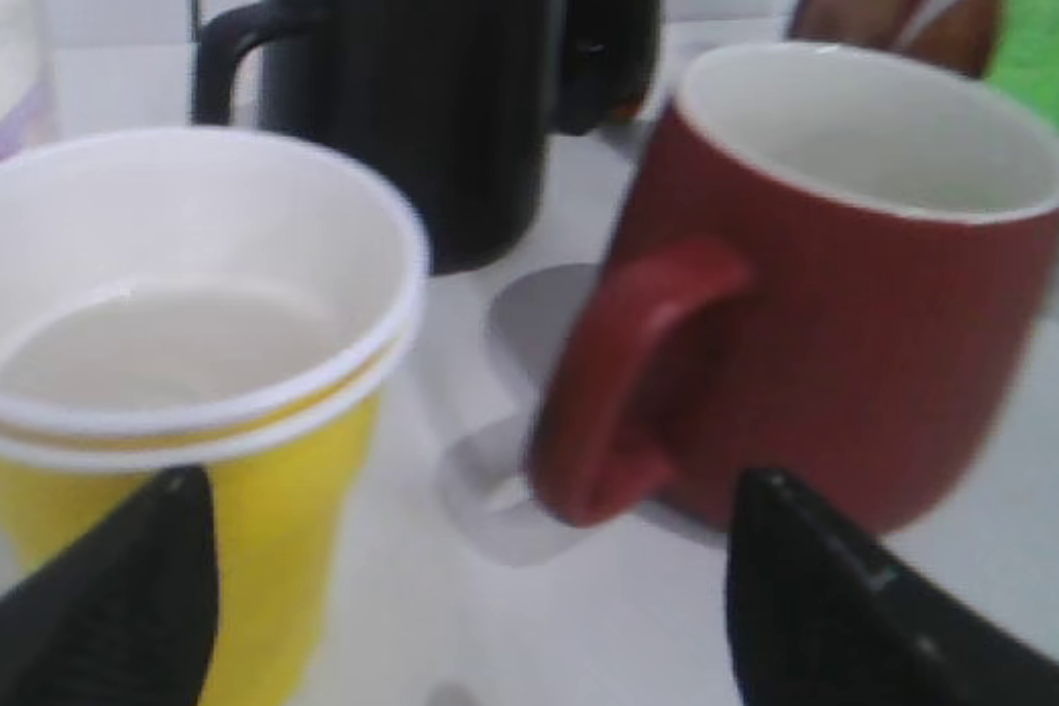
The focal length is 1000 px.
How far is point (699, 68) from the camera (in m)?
0.214
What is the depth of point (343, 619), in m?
0.189
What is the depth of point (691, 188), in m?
0.192
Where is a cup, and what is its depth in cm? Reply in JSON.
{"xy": [163, 430], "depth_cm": 11.4}
